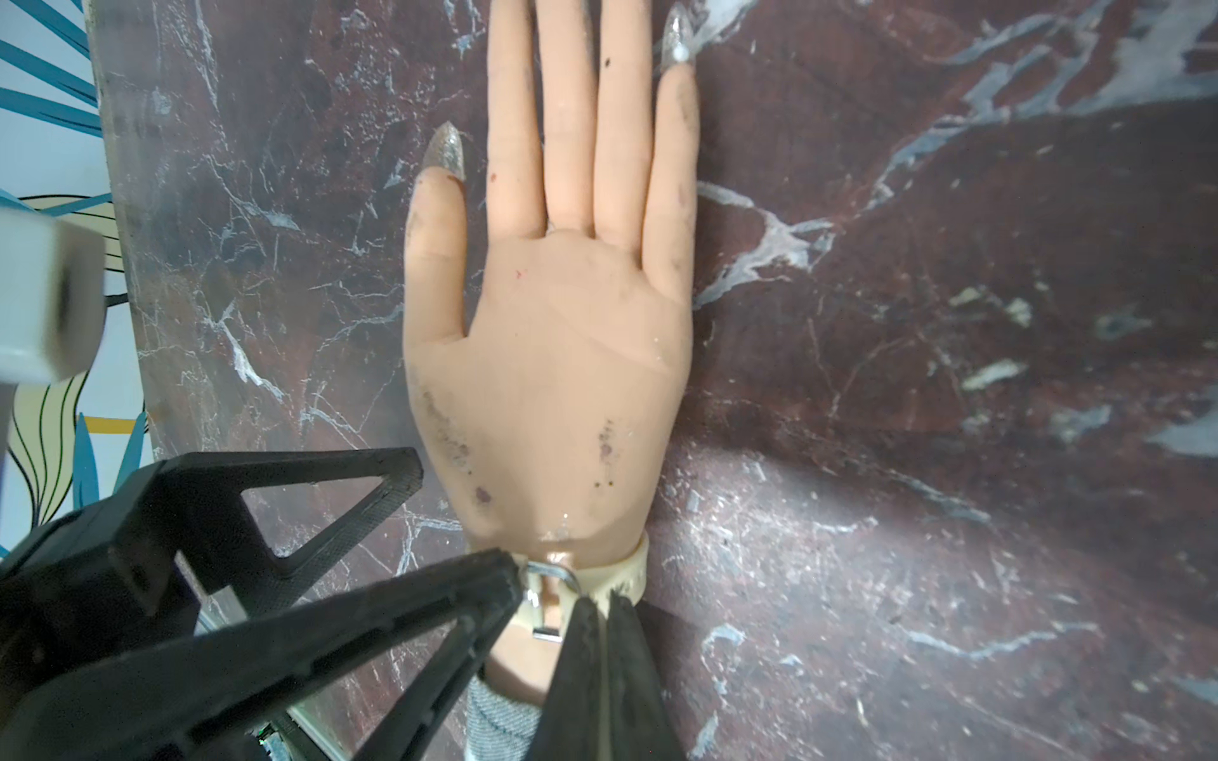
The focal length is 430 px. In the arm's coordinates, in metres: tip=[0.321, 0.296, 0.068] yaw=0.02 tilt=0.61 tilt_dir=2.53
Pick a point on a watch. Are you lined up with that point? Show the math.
Watch: at (625, 571)
Going straight down, the gripper lands at: (684, 517)
Gap right in the picture ≈ -0.007 m
Gap up in the picture ≈ -0.004 m
Picture right, in the arm's axes = (cos(yaw), sin(yaw)) = (cos(0.02), sin(0.02)) = (1.000, 0.020)
Picture up, in the arm's axes = (-sin(yaw), cos(yaw)) = (-0.020, 1.000)
Move = gap right × picture right + gap up × picture up = -0.007 × (1.000, 0.020) + (-0.004) × (-0.020, 1.000) = (-0.007, -0.004) m
Target = tip + move = (0.321, 0.296) + (-0.007, -0.004) = (0.314, 0.292) m
Distance to move = √((-0.007)² + (-0.004)²) = 0.008 m
Lined up (within 0.02 m)? 0.008 < 0.02, so yes
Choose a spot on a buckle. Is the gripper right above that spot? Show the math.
Buckle: at (552, 574)
Going straight down, the gripper lands at: (684, 517)
Gap right in the picture ≈ -0.022 m
Gap up in the picture ≈ -0.002 m
Picture right, in the arm's axes = (cos(yaw), sin(yaw)) = (cos(0.02), sin(0.02)) = (1.000, 0.020)
Picture up, in the arm's axes = (-sin(yaw), cos(yaw)) = (-0.020, 1.000)
Move = gap right × picture right + gap up × picture up = -0.022 × (1.000, 0.020) + (-0.002) × (-0.020, 1.000) = (-0.022, -0.002) m
Target = tip + move = (0.321, 0.296) + (-0.022, -0.002) = (0.299, 0.294) m
Distance to move = √((-0.022)² + (-0.002)²) = 0.022 m
Lined up (within 0.02 m)? 0.022 ≥ 0.02, so no
